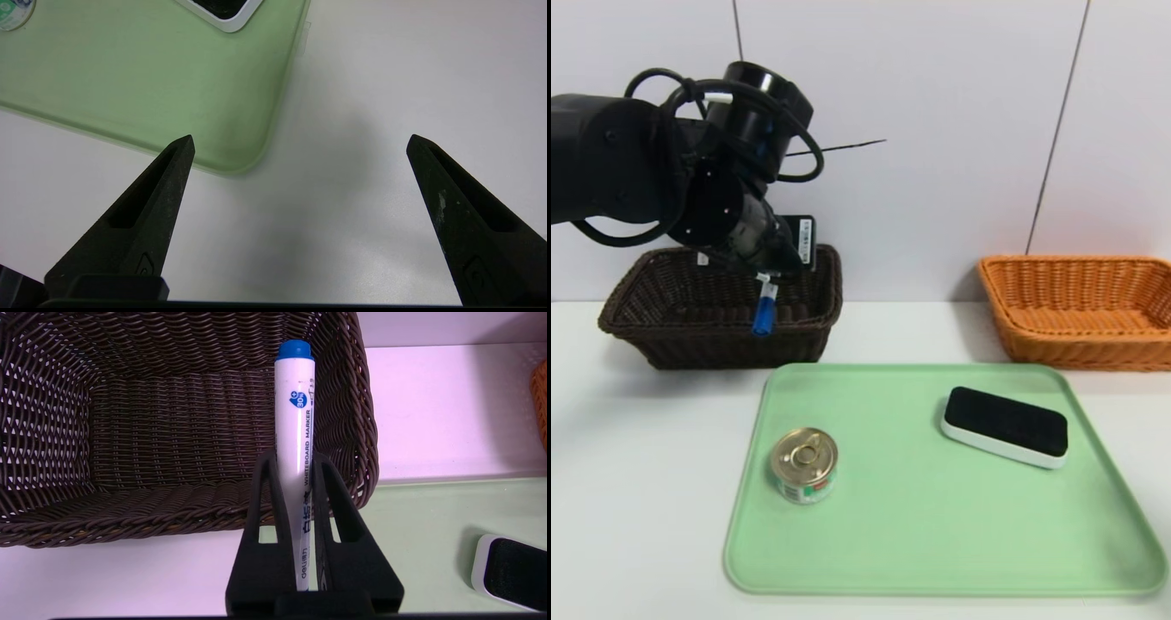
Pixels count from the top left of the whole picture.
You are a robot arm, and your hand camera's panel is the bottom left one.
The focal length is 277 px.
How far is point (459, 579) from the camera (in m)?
0.278
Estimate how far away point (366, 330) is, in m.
0.304
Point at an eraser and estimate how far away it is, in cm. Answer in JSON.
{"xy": [510, 569], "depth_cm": 25.3}
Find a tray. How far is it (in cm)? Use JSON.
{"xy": [428, 513], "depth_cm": 29.1}
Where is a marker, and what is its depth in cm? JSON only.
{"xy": [295, 440], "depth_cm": 12.2}
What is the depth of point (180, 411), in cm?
29.8
